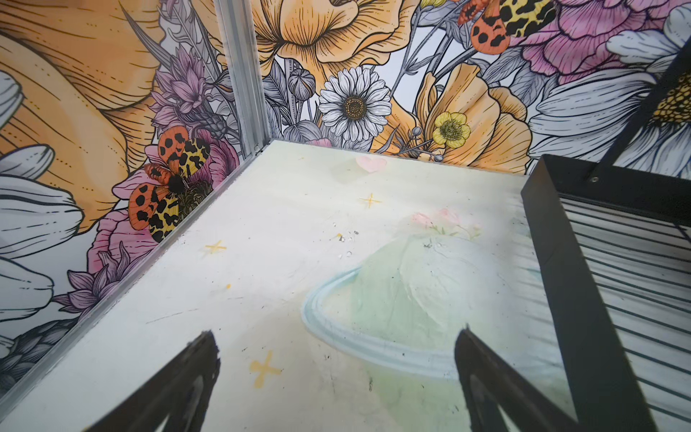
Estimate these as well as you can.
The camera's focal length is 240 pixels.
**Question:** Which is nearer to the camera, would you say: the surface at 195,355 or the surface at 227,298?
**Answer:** the surface at 195,355

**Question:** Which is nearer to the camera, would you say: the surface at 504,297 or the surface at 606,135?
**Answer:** the surface at 504,297

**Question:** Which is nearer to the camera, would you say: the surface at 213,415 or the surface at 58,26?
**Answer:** the surface at 213,415

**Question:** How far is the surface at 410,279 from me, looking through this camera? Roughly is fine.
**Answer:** 9 inches

